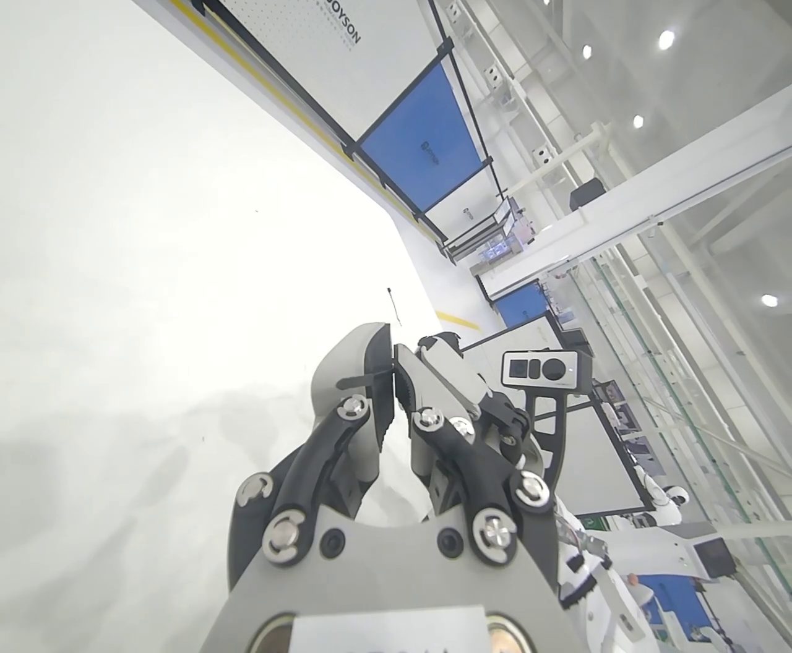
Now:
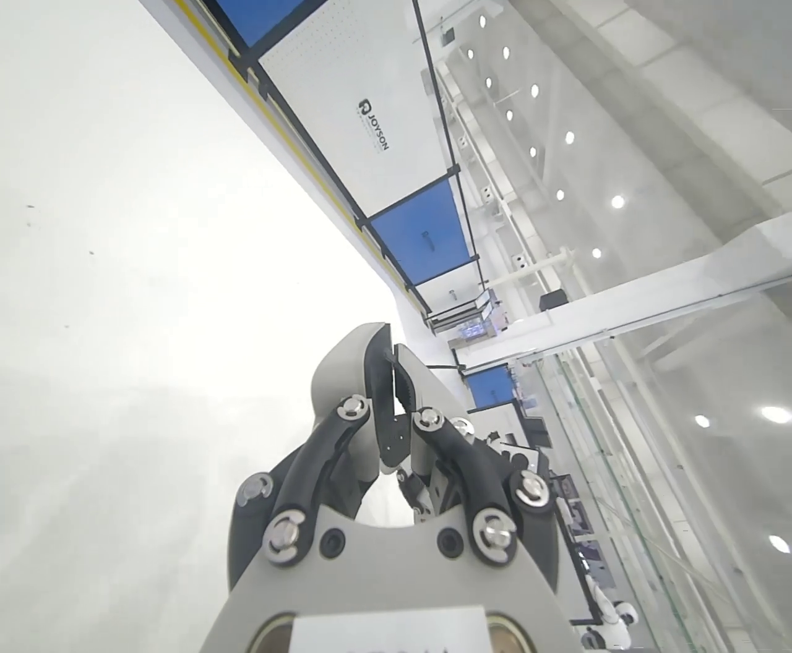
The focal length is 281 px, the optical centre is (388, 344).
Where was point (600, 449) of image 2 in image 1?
[647, 350]
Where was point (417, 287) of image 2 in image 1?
[427, 213]
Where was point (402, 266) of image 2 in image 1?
[406, 192]
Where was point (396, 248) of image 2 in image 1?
[395, 172]
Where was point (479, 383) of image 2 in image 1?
[508, 305]
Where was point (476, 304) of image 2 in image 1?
[496, 219]
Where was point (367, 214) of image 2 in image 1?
[355, 136]
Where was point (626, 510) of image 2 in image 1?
[676, 405]
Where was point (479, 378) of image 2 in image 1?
[508, 300]
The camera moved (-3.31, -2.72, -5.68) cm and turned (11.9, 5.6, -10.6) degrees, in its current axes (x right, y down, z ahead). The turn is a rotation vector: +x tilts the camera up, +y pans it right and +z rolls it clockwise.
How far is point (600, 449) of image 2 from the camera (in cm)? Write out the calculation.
Match in image 1: (647, 350)
Lens distortion: small
With the camera's turn undone = (647, 350) rotated by (-11.9, -5.6, 10.6) degrees = (599, 450)
Shift in x = 599 - 600 = -1 px, too small to triangulate
Depth ≈ 403.0 cm
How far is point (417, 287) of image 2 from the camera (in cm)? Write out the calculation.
Match in image 1: (427, 213)
Lens distortion: small
With the camera's turn undone = (427, 213) rotated by (-11.9, -5.6, 10.6) degrees = (414, 285)
Shift in x = 414 - 417 = -3 px, too small to triangulate
Depth ≈ 365.6 cm
